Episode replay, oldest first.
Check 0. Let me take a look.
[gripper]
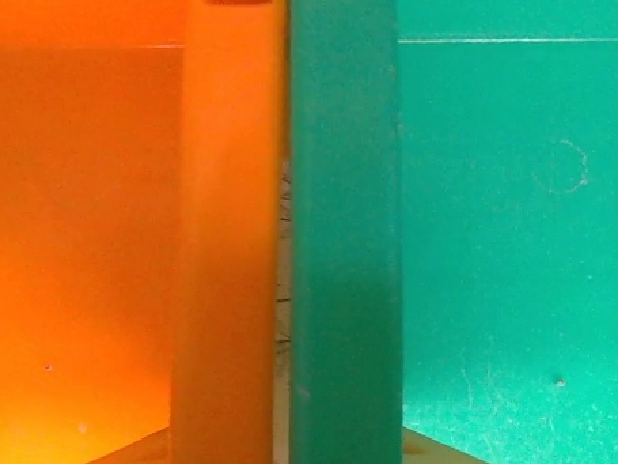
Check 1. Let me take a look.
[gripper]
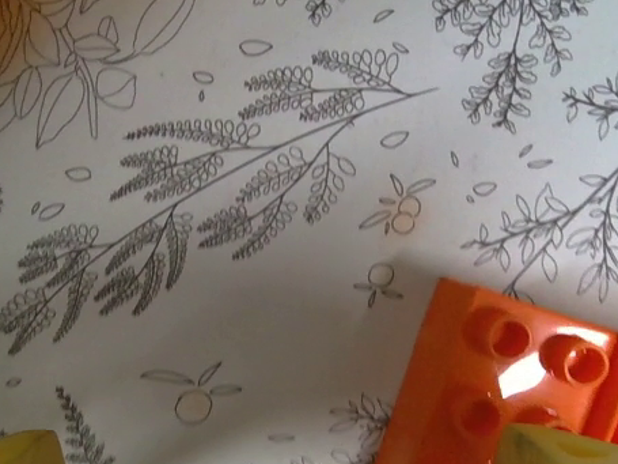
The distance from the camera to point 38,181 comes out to 113 mm.
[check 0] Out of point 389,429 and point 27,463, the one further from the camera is point 27,463.
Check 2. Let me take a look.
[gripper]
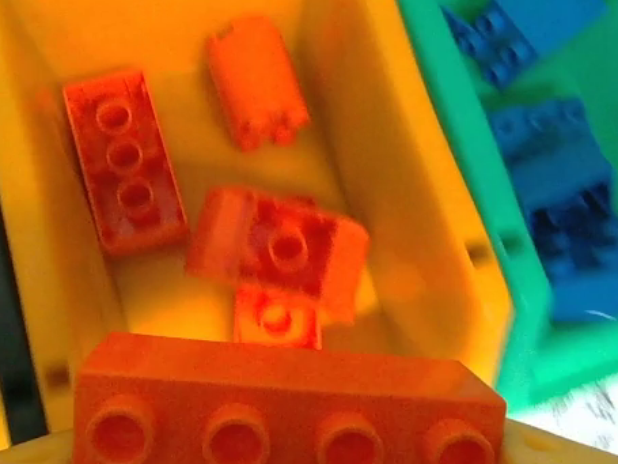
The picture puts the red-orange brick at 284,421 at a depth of 71 mm.
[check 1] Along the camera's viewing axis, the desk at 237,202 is 118 mm out.
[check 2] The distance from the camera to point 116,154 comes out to 192 mm.
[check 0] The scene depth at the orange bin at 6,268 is 118 mm.
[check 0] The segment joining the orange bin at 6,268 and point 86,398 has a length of 36 mm.
